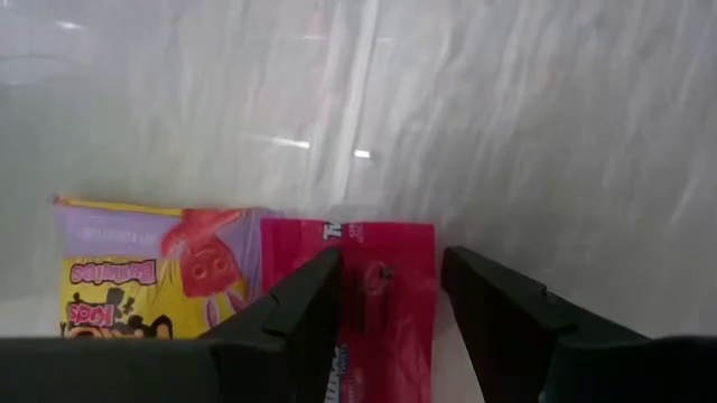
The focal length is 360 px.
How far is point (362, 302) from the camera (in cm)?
9.7
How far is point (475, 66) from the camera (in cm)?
9.1
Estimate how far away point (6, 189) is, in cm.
11.9
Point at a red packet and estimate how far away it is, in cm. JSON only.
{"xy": [387, 302], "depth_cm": 9.7}
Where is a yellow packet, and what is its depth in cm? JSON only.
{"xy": [123, 286], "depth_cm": 9.4}
